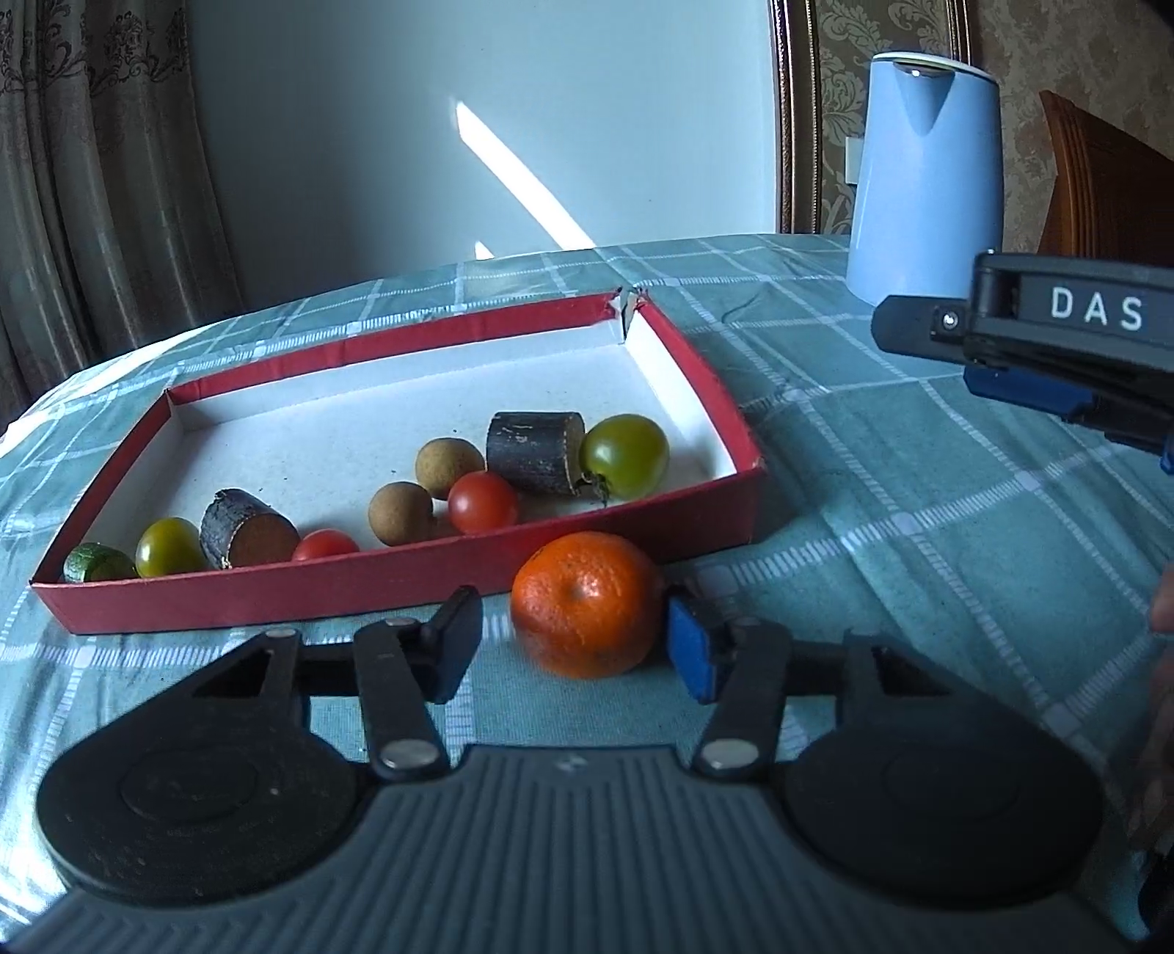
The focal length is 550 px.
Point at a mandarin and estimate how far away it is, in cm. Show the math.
Pixel: (588, 597)
Edges: (586, 531), (586, 678)
Span in pixels = 678 - 531 = 147 px
Real span ≈ 4.1 cm
Depth = focal length × real span / span in pixels = 550 × 4.1 / 147 = 15.3 cm
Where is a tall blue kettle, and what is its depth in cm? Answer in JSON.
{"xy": [927, 210], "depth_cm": 33.0}
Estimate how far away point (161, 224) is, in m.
0.840
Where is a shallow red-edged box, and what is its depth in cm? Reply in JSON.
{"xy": [312, 428], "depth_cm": 28.8}
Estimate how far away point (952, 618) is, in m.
0.152
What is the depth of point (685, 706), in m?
0.145
